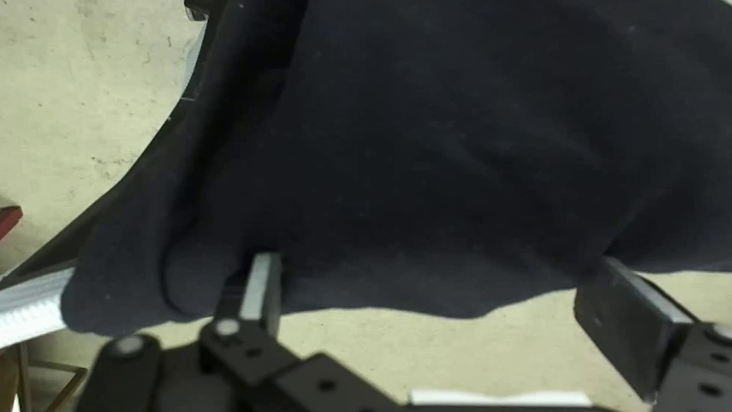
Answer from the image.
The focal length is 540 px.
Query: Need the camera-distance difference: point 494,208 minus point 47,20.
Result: Around -102 centimeters.
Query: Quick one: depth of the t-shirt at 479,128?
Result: Around 16 centimeters.
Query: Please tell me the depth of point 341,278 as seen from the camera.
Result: Around 15 centimeters.
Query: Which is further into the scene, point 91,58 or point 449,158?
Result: Point 91,58.
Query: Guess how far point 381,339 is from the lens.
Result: Around 167 centimeters.
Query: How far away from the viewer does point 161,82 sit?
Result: Around 127 centimeters.
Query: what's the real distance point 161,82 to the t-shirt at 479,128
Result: Around 126 centimeters.
